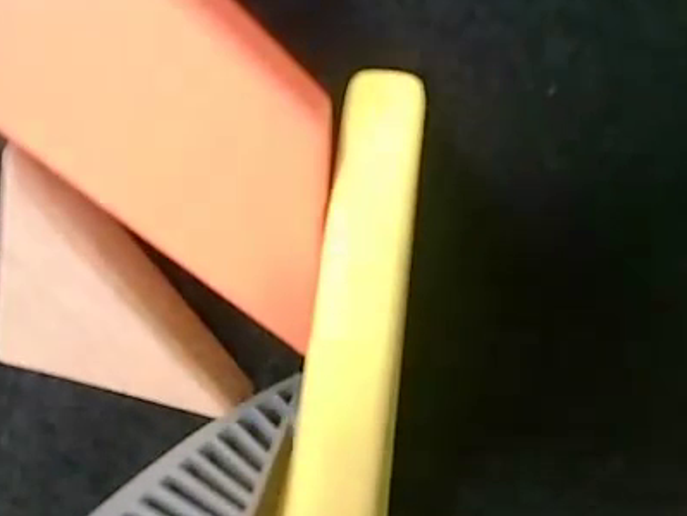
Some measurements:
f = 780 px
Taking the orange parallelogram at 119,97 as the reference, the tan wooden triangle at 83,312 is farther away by 2.3 centimeters.
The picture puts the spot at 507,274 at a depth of 10.1 centimeters.
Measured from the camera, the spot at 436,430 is 11.5 centimeters away.
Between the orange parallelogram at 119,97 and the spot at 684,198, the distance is 6.6 centimeters.
